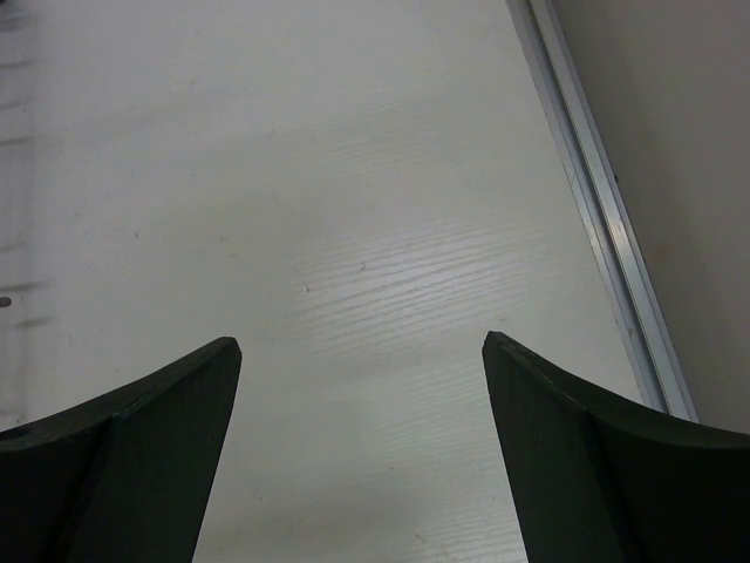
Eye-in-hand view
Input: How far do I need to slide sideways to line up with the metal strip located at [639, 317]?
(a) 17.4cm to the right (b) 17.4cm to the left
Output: a
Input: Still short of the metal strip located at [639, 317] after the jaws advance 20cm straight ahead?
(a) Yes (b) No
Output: b
